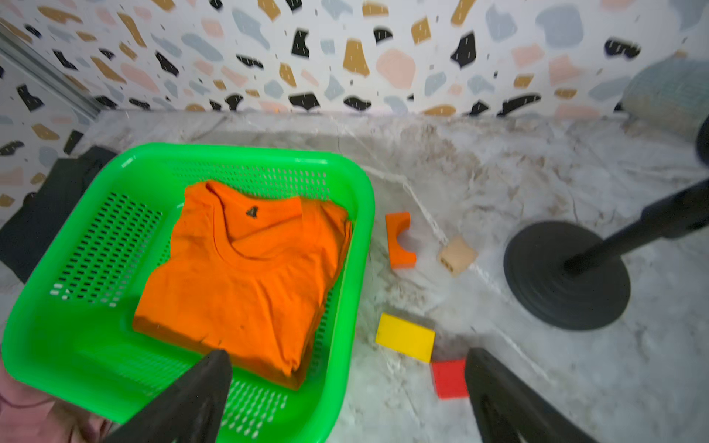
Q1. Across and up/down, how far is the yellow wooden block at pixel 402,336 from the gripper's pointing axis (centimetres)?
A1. 5.6 centimetres right, 13.6 centimetres down

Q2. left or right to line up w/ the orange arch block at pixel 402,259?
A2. Right

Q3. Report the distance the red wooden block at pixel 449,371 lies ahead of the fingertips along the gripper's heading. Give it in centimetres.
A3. About 8.9 centimetres

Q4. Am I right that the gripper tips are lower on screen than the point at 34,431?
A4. No

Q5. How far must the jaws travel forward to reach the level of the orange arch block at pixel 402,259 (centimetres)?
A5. About 17.4 centimetres

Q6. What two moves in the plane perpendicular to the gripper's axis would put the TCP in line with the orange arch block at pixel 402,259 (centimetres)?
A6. 5.9 centimetres right, 7.7 centimetres down

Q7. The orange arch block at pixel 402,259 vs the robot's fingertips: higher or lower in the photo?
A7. Higher

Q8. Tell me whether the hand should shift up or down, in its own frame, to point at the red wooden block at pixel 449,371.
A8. Down

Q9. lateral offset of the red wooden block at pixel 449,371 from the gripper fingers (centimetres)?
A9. 9.3 centimetres right

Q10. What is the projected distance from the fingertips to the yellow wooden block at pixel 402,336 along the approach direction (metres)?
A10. About 0.125 metres

